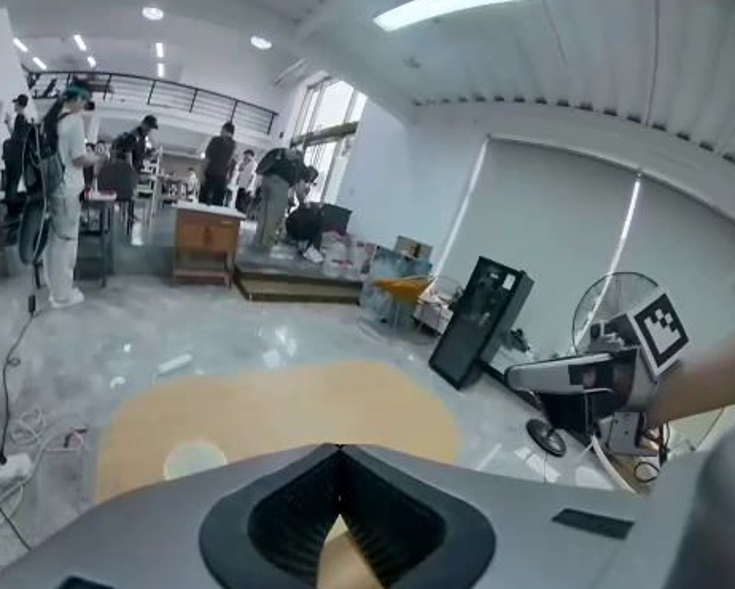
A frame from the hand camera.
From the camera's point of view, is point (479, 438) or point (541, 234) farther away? Point (541, 234).
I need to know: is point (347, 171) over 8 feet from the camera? Yes.
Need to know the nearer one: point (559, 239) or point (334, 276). Point (559, 239).
